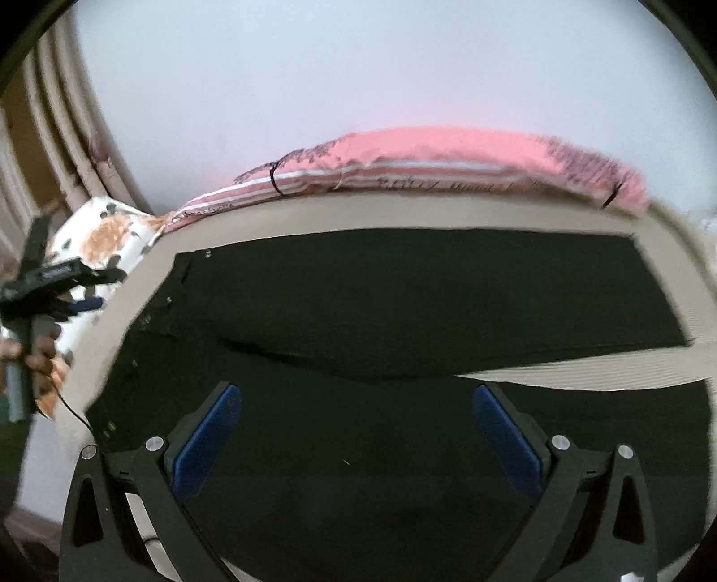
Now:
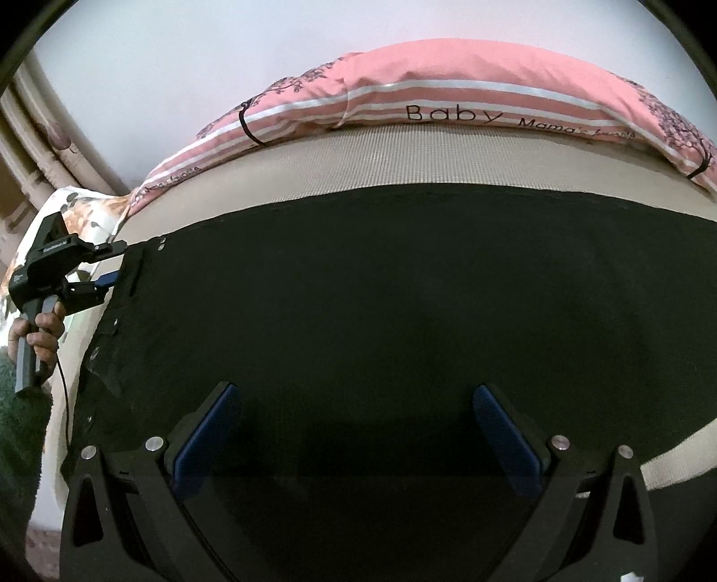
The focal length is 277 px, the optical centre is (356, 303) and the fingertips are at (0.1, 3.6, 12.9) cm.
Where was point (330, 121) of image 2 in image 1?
[330, 185]
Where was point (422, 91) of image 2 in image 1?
[387, 168]
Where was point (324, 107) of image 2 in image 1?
[326, 176]
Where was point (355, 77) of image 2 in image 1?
[347, 157]
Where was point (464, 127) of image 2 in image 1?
[417, 190]
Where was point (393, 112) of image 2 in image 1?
[370, 182]
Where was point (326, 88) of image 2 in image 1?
[329, 163]
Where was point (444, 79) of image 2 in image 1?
[401, 160]
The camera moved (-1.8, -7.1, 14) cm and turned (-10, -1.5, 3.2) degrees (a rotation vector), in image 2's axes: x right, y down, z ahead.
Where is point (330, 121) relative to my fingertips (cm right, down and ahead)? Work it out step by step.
In image 1: (330, 185)
Lens distortion: too large to triangulate
Estimated depth ≈ 25.4 cm
Right of the camera ≈ -2.9 cm
Down from the camera ≈ -19.9 cm
From the fingertips = (right, down, depth) - fingertips = (-2.9, -19.9, 25.4) - (0.1, 3.6, 12.9) = (-3.0, -23.5, 12.5) cm
Would closing now pinch that exact spot? no
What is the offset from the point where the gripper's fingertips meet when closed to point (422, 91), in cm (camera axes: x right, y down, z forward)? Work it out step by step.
In image 1: (387, 168)
Lens distortion: too large to triangulate
Estimated depth ≈ 19.1 cm
Right of the camera ≈ 6.0 cm
Down from the camera ≈ -19.3 cm
From the fingertips = (right, down, depth) - fingertips = (6.0, -19.3, 19.1) - (0.1, 3.6, 12.9) = (5.9, -22.9, 6.2) cm
Would closing now pinch that exact spot? no
